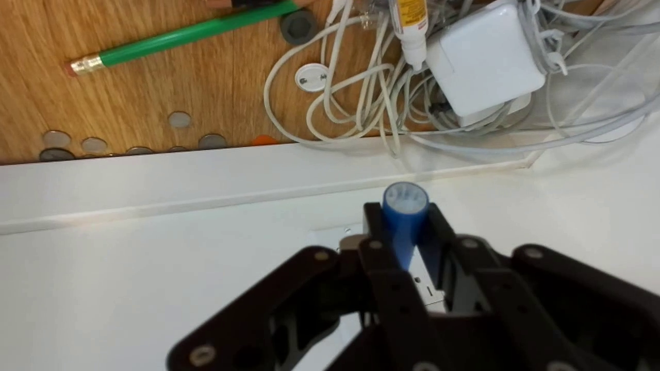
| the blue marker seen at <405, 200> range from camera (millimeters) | 155 |
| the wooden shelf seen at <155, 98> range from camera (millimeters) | 299 |
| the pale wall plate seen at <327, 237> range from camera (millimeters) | 345 |
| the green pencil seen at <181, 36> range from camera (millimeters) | 257 |
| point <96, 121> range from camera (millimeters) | 301 |
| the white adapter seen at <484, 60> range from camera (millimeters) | 305 |
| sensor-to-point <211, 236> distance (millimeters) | 318 |
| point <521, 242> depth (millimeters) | 395 |
